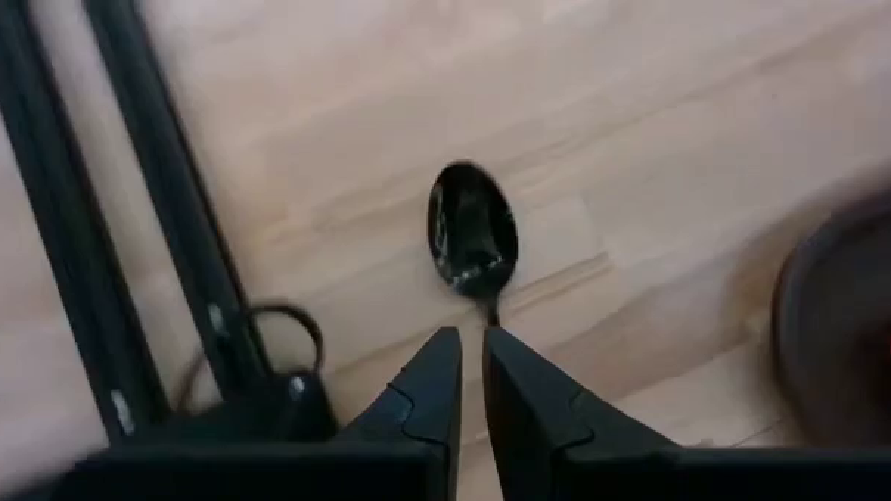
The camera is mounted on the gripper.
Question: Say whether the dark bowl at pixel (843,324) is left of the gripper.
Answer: No

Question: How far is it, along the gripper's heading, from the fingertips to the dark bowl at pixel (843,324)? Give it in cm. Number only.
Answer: 10.8

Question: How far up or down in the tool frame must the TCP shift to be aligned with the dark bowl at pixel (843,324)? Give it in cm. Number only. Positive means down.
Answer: 4.7

